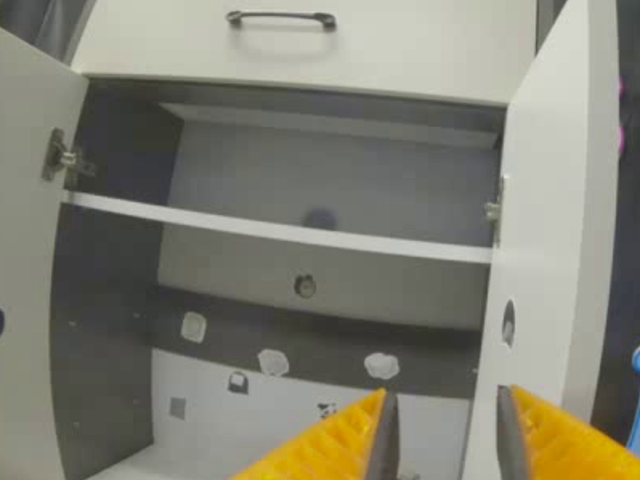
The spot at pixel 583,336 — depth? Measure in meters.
Roughly 0.173 meters.

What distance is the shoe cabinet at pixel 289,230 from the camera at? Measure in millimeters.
Roughly 462 millimeters.

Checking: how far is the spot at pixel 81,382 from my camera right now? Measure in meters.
Roughly 0.614 meters.

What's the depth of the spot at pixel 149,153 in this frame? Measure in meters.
Roughly 0.734 meters.

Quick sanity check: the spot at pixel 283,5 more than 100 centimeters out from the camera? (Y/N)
N.

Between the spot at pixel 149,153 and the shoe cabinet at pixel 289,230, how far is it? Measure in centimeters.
Roughly 37.8 centimeters.

